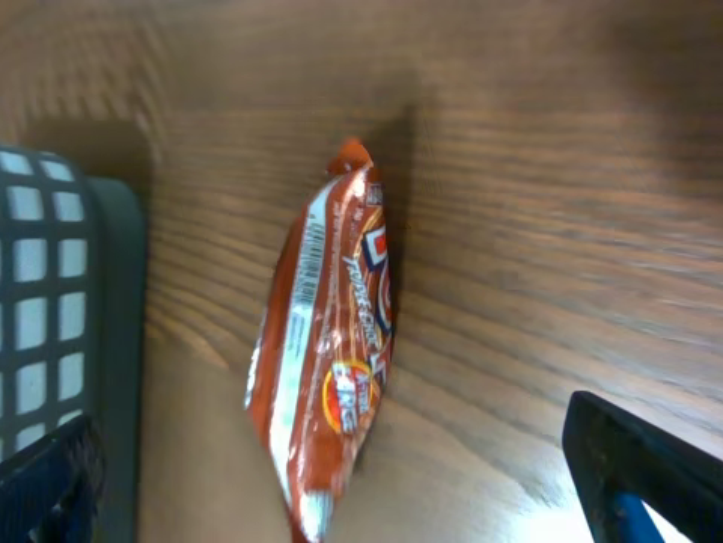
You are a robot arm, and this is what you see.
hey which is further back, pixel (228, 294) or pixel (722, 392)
pixel (228, 294)
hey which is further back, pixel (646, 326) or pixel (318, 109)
pixel (318, 109)
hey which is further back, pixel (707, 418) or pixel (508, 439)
pixel (508, 439)
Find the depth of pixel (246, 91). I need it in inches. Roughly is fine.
10
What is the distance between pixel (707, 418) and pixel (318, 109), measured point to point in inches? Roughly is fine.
7
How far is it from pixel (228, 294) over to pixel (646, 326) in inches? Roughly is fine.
8
